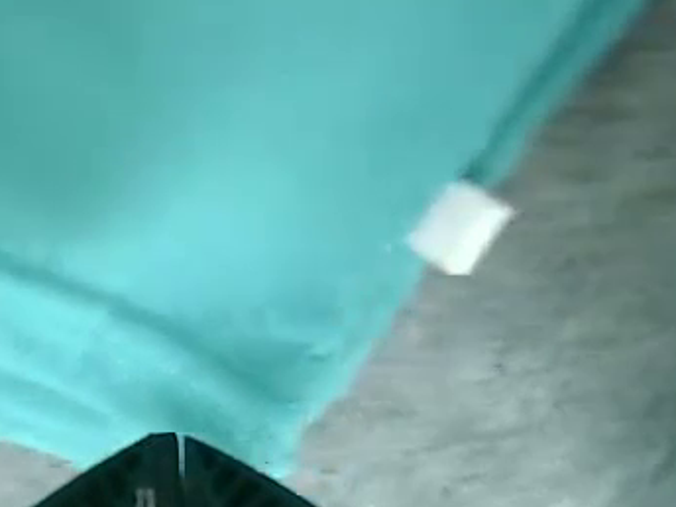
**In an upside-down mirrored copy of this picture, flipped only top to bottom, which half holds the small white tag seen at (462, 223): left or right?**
right

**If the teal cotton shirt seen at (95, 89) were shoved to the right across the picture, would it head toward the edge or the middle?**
the middle

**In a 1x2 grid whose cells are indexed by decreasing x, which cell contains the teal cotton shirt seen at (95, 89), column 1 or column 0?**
column 1

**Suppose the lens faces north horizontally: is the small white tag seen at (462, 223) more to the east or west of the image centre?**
east

